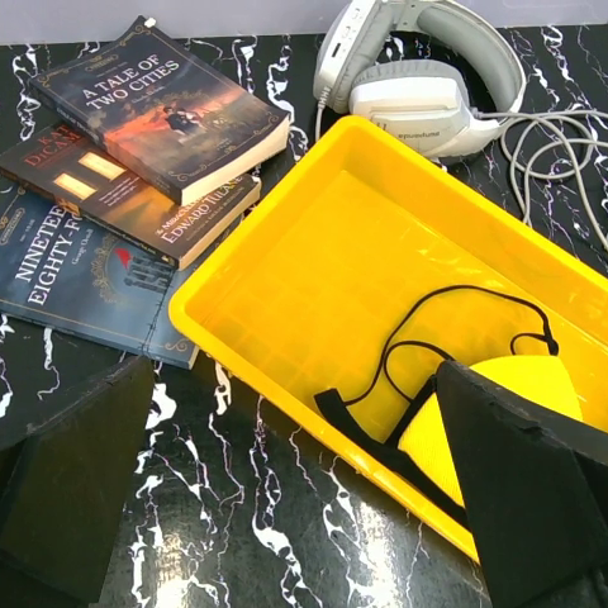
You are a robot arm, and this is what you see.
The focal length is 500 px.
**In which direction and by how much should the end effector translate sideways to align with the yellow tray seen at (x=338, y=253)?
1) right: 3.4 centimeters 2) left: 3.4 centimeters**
1)

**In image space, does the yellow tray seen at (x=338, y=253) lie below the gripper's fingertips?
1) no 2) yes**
1)

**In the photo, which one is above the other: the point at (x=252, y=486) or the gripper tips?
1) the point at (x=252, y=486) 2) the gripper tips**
2)

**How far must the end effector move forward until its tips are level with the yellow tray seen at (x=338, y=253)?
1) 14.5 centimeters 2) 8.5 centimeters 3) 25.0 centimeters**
3)

